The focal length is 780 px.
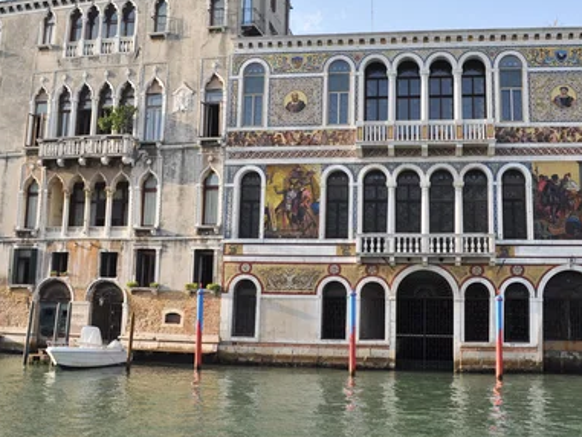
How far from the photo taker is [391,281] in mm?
23781

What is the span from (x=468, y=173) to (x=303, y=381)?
8.26m

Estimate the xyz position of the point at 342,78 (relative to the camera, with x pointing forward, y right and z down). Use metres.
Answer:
(25.14, 1.69, -4.55)

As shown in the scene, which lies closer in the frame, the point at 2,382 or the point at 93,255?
the point at 2,382

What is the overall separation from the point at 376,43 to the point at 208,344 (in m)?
11.1

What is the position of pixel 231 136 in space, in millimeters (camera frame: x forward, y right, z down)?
(25611, -1952, -2688)

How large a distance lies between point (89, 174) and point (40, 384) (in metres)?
9.44

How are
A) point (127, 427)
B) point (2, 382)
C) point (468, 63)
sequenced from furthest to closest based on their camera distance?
point (468, 63), point (2, 382), point (127, 427)

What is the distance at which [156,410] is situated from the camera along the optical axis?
16.1 meters

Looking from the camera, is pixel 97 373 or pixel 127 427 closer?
pixel 127 427

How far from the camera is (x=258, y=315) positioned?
24707 mm

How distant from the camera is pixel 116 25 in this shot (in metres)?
28.2

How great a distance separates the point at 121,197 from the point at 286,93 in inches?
273

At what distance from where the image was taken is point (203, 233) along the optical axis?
25.8m

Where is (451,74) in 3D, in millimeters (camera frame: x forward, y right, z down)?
(24626, 5137, -4622)

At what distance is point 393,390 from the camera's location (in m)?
19.4

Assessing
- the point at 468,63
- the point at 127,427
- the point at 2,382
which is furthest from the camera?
the point at 468,63

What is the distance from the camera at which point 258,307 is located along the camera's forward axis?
81.1ft

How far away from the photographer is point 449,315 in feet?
78.4

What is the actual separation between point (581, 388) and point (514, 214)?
586 centimetres

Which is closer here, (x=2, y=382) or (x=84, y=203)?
(x=2, y=382)

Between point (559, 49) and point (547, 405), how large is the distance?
11.8 meters

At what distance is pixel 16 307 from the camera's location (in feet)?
92.0
